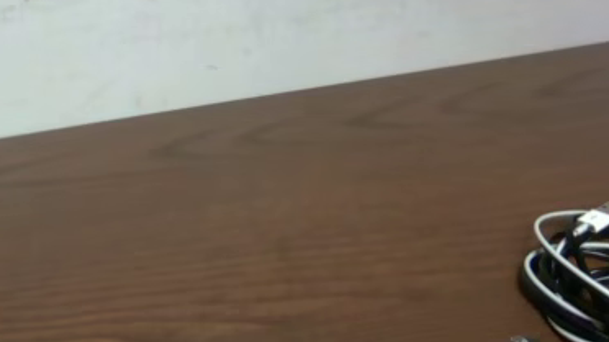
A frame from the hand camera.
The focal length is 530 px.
the spot at x=485, y=51 depth (from camera) - 65.8cm.
farther object (the spot at x=5, y=197 | the spot at x=164, y=103) - The spot at x=164, y=103.
depth at the spot at x=536, y=10 - 64.6cm.
the spot at x=459, y=63 distance from lens - 65.7cm.
camera-to-spot at x=97, y=81 distance - 57.3cm.
the spot at x=539, y=74 observed depth - 61.4cm.
